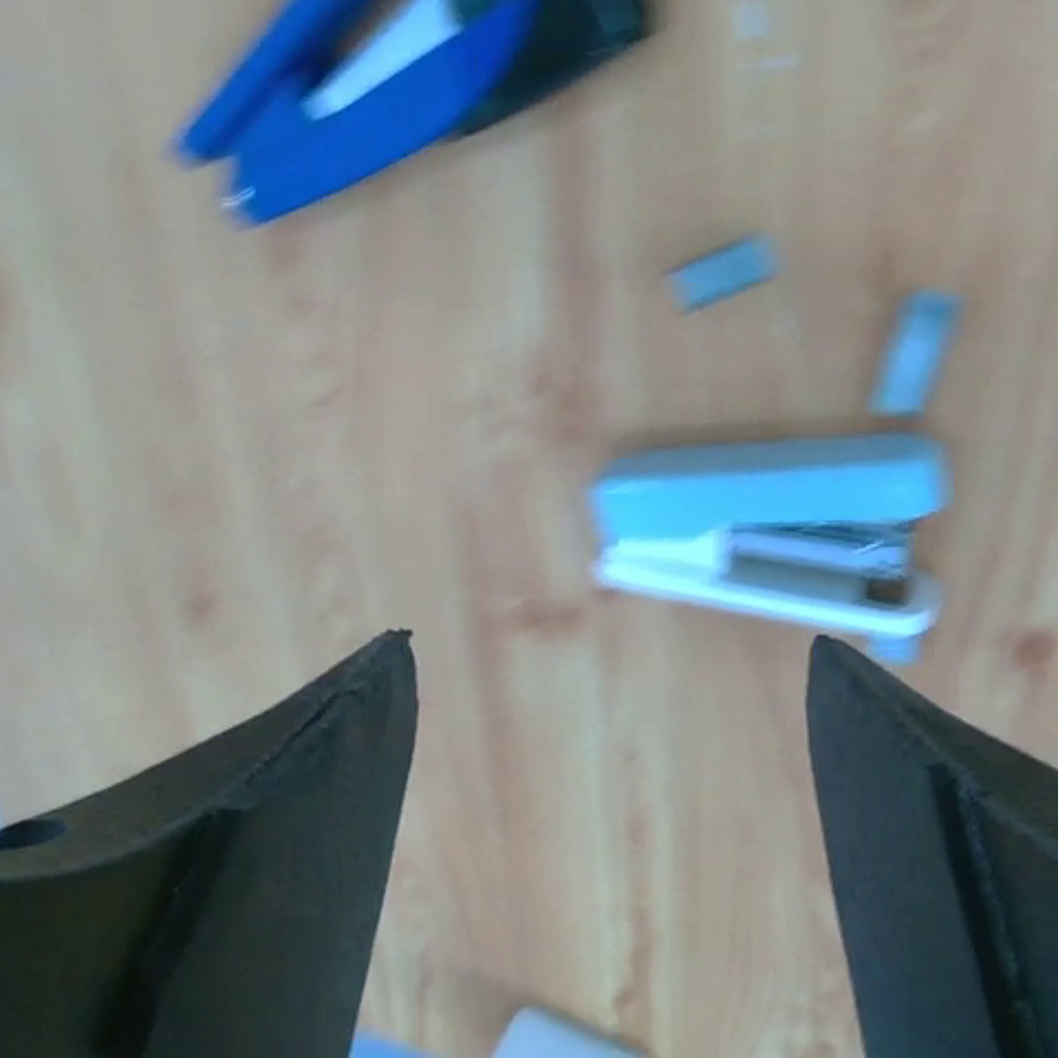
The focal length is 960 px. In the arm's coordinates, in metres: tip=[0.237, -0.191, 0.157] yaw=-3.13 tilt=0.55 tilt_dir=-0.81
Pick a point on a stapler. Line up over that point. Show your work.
Stapler: pixel (761, 530)
Where the gripper would land: (818, 363)
Gap right in the picture: about -0.008 m
Gap up in the picture: about -0.045 m
Picture right, in the arm's axes = (cos(yaw), sin(yaw)) = (cos(-3.13), sin(-3.13)) = (-1.000, -0.012)
Picture up, in the arm's axes = (-sin(yaw), cos(yaw)) = (0.012, -1.000)
Move = gap right * picture right + gap up * picture up = -0.008 * (-1.000, -0.012) + (-0.045) * (0.012, -1.000) = (0.007, 0.045) m
New position = tip + move = (0.237, -0.191) + (0.007, 0.045) = (0.244, -0.146) m
Distance to move = sqrt(0.007^2 + 0.045^2) = 0.046 m
Lined up before moving (within 0.02 m)? 0.046 >= 0.02, so no
